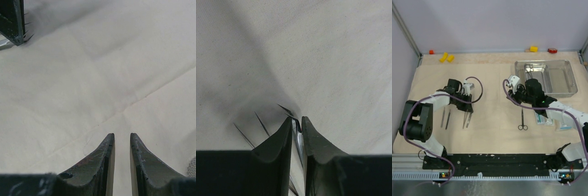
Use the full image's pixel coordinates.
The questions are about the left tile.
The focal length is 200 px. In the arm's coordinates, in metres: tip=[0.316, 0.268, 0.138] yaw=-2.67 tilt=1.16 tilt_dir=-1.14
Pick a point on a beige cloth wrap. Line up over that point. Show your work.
Beige cloth wrap: at (71, 92)
Spot straight below the gripper: (115, 152)
Error right in the image ≈ -0.064 m
Error up in the image ≈ 0.082 m
Image right, in the arm's axes = (cos(yaw), sin(yaw)) = (cos(-2.67), sin(-2.67)) = (-0.891, -0.454)
Image up, in the arm's axes = (-sin(yaw), cos(yaw)) = (0.454, -0.891)
Move = error right × image right + error up × image up = -0.064 × (-0.891, -0.454) + 0.082 × (0.454, -0.891) = (0.094, -0.044) m
Goal = tip + move = (0.316, 0.268) + (0.094, -0.044) = (0.410, 0.224) m
Distance to move = √(0.094² + (-0.044)²) = 0.104 m
Lined up before moving (within 0.02 m)? 0.104 ≥ 0.02, so no
